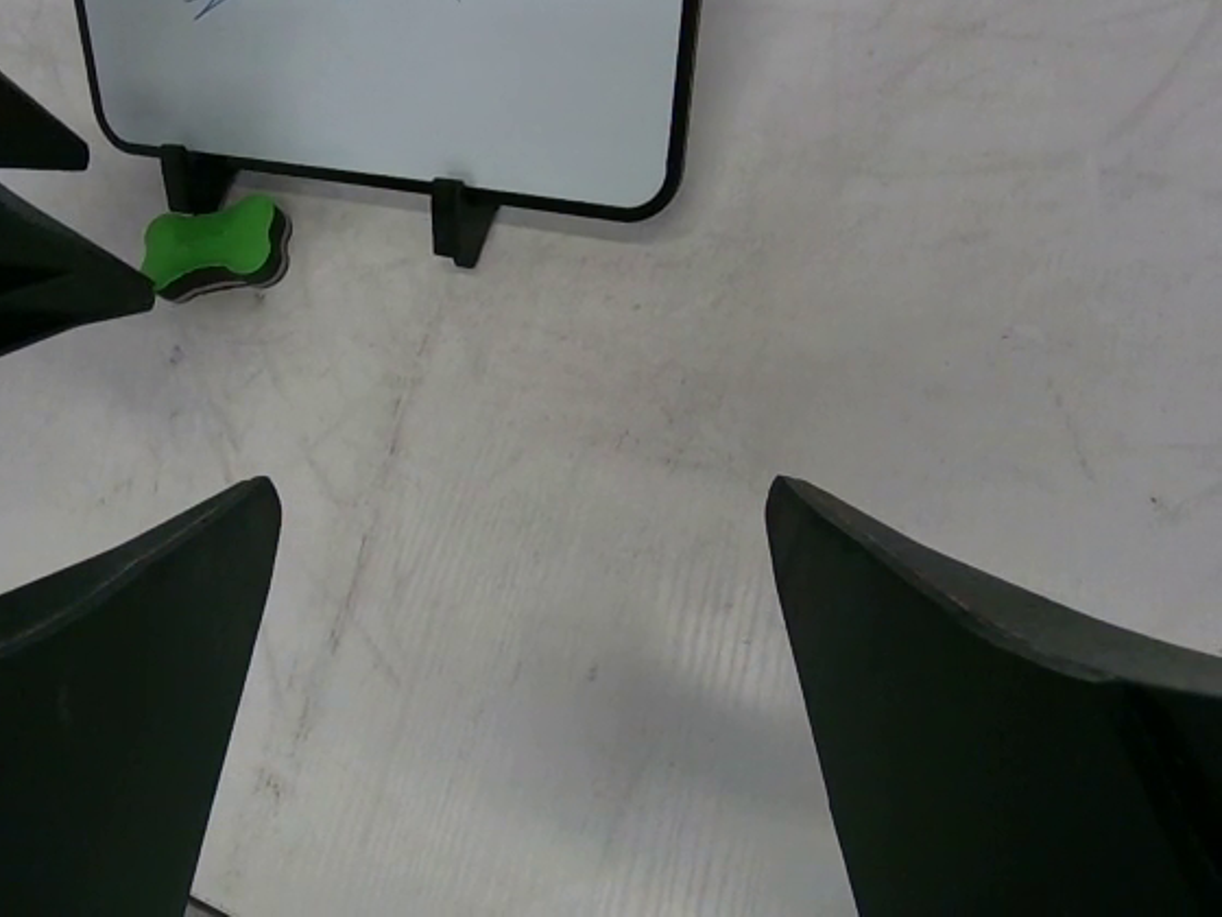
In terms of the image's left and right, which way does the green eraser go to reach the whiteboard near x=481, y=44?

right

Is the green eraser less broad than 5 cm? Answer yes or no.

yes

Considering only the image's vertical axis, to reach the green eraser, which way does the whiteboard near x=481, y=44 need to move?

down

